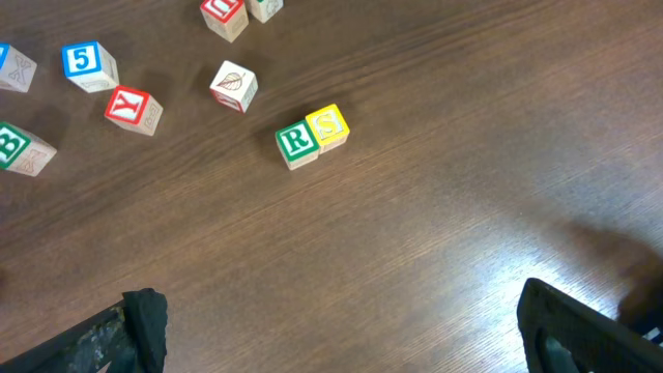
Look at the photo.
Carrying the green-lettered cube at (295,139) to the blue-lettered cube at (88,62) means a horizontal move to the left in the frame.
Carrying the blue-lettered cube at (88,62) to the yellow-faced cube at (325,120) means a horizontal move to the right in the frame.
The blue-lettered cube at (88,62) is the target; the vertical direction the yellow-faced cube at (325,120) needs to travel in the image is up.
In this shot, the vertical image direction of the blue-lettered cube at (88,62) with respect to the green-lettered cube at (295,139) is up.
